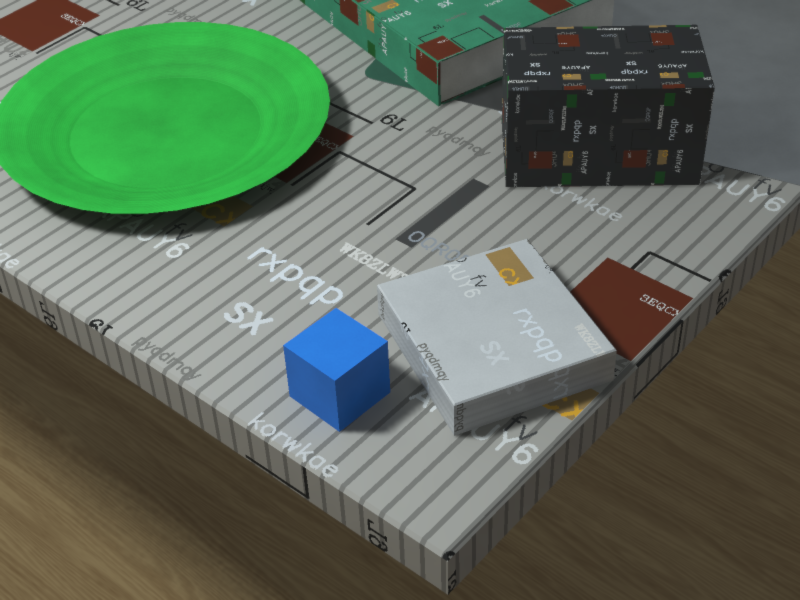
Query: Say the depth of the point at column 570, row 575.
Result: 140.7 centimeters
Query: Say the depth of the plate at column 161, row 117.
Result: 85.9 centimeters
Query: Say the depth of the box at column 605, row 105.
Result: 75.7 centimeters
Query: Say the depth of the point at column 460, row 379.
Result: 64.9 centimeters
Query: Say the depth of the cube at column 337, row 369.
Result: 63.8 centimeters
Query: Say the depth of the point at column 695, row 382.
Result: 161.0 centimeters
